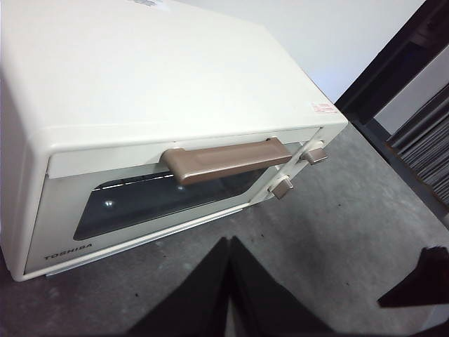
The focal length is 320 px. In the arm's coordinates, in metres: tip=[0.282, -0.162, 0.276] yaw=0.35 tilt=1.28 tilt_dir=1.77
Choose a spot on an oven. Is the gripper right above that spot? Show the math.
Oven: at (141, 78)
Spot straight below the gripper: (186, 304)
Offset right in the image ≈ -0.062 m
Offset up in the image ≈ 0.161 m
Image right, in the arm's axes = (cos(yaw), sin(yaw)) = (cos(0.35), sin(0.35)) = (0.939, 0.343)
Image up, in the arm's axes = (-sin(yaw), cos(yaw)) = (-0.343, 0.939)
Move = offset right × image right + offset up × image up = -0.062 × (0.939, 0.343) + 0.161 × (-0.343, 0.939) = (-0.113, 0.130) m
Target = tip + move = (0.282, -0.162) + (-0.113, 0.130) = (0.169, -0.032) m
Distance to move = √((-0.113)² + 0.130²) = 0.172 m
Lined up (within 0.02 m)? 0.172 ≥ 0.02, so no
